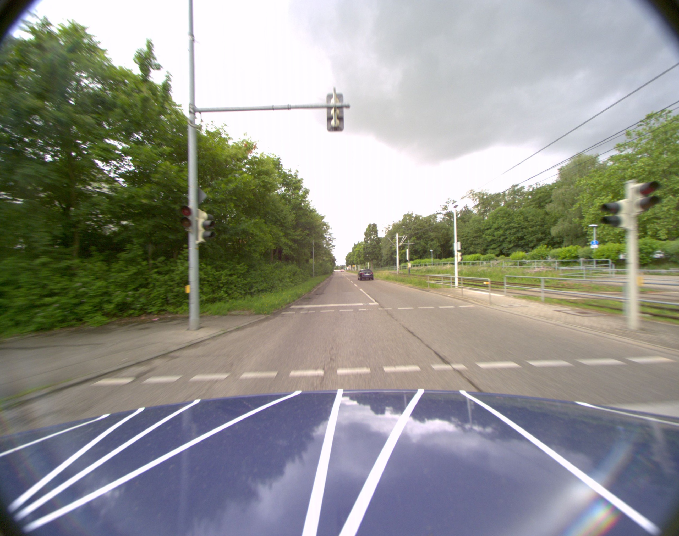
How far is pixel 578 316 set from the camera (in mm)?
7156

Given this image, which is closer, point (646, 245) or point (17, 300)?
point (17, 300)

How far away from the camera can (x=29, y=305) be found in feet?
19.6

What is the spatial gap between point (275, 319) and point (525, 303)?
31.9 feet

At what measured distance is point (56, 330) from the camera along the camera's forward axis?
624 centimetres

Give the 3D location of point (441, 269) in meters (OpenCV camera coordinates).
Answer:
(15.92, -0.19, 37.88)

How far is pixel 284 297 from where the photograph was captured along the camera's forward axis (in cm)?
1125

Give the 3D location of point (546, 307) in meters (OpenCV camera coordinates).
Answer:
(7.38, 1.33, 8.54)

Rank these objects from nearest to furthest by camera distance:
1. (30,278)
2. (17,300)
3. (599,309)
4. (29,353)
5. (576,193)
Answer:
(29,353), (17,300), (30,278), (599,309), (576,193)

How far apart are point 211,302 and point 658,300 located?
60.1 feet

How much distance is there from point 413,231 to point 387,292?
2356 inches

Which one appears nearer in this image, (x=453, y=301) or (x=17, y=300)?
(x=17, y=300)

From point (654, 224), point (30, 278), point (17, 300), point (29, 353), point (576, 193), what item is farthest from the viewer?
point (576, 193)

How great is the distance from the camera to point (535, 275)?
65.1 ft

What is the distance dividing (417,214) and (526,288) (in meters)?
63.2

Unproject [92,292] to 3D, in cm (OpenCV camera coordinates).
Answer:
(-704, 62, 675)

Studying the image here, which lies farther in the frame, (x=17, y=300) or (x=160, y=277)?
(x=160, y=277)

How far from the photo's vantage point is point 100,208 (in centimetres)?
689

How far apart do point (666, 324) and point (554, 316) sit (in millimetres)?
2164

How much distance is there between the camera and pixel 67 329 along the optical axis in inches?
254

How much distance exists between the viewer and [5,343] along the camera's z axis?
18.1 ft

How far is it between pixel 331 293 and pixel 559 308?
37.8ft

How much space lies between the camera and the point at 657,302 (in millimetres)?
9323
